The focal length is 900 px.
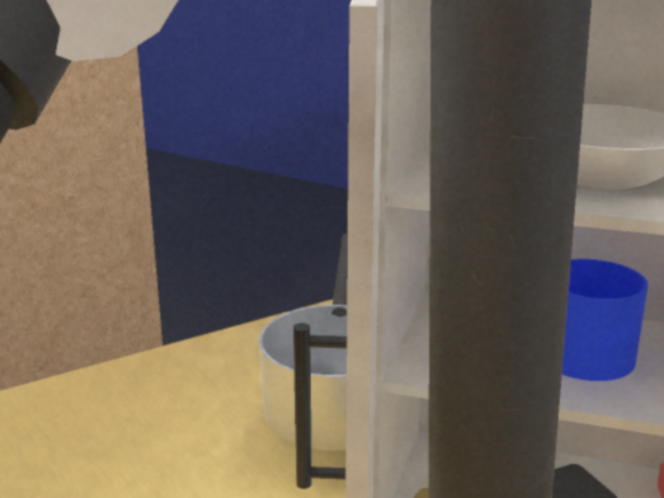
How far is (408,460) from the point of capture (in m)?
0.95

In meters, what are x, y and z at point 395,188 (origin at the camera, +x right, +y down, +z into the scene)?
(0.051, -0.048, 0.716)

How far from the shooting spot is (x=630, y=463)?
0.94m

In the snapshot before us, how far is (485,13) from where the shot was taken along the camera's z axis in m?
0.33

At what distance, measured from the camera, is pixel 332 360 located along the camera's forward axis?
112.2 cm

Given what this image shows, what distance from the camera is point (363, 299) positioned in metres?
0.52

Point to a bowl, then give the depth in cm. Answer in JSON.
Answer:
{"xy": [631, 134], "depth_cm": 77.6}

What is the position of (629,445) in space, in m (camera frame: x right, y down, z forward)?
(0.310, 0.205, 0.931)

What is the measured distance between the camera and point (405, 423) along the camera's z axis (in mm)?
911

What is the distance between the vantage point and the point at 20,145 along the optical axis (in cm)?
208.1

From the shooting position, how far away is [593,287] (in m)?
0.83

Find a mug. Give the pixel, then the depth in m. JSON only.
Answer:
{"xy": [603, 322], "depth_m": 0.747}
